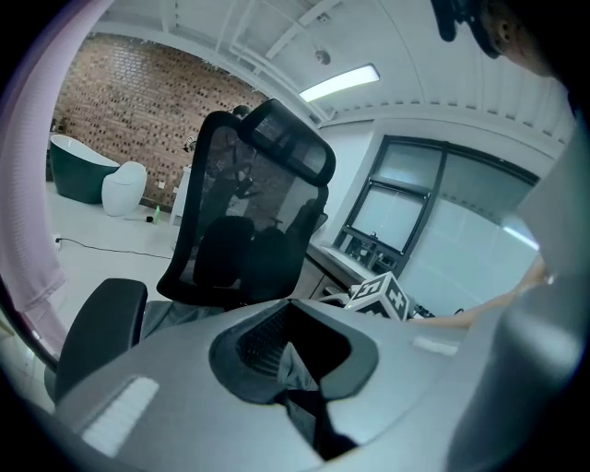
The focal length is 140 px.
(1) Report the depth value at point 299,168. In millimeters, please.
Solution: 455 mm from the camera.
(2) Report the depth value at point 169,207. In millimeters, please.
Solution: 1807 mm from the camera.
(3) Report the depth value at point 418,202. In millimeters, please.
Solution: 1346 mm from the camera.
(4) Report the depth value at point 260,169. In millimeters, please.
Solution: 398 mm from the camera.
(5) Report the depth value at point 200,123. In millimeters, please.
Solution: 1542 mm from the camera.
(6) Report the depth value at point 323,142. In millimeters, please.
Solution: 445 mm from the camera.
